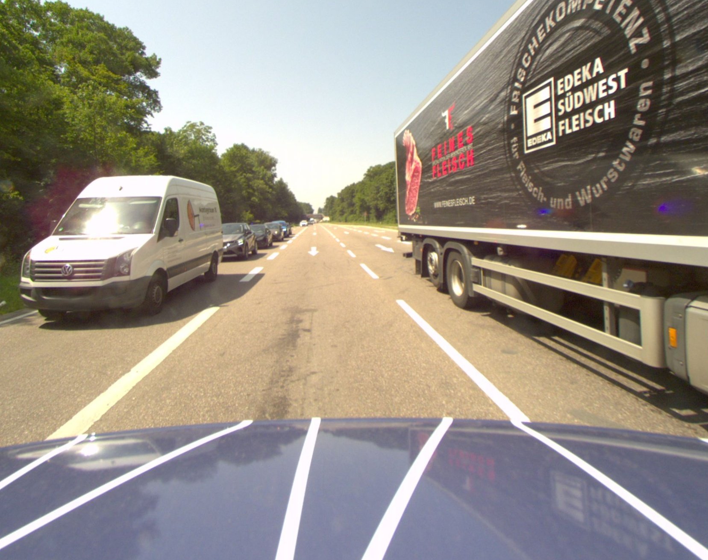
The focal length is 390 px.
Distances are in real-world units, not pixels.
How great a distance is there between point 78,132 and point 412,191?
74.0 ft

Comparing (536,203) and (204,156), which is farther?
(204,156)

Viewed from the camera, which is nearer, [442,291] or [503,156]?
[503,156]

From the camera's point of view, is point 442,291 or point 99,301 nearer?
point 99,301

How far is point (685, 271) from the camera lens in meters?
2.63

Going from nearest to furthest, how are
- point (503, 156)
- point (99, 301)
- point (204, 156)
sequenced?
point (503, 156), point (99, 301), point (204, 156)

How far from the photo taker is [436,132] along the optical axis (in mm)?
6726

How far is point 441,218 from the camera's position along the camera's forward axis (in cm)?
691

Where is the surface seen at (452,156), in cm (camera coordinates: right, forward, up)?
(153, 605, 194)

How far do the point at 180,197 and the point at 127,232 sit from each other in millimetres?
1266

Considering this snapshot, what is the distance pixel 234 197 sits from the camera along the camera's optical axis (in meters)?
54.0

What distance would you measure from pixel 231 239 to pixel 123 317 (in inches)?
384

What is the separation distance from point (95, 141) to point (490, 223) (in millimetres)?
27101

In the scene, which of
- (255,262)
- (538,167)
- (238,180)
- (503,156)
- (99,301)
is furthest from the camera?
(238,180)

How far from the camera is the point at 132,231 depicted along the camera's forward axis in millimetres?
7477

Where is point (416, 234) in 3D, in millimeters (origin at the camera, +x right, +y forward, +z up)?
(1351, 8660, 1030)

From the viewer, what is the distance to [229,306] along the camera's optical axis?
774 cm

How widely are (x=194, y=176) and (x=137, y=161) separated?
12.2 metres

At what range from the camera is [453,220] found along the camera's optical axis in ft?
20.6

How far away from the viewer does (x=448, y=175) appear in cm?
633

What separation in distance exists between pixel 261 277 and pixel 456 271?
6442 mm

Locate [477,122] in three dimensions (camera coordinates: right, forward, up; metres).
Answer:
(1.63, 5.09, 2.09)

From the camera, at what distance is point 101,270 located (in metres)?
5.47
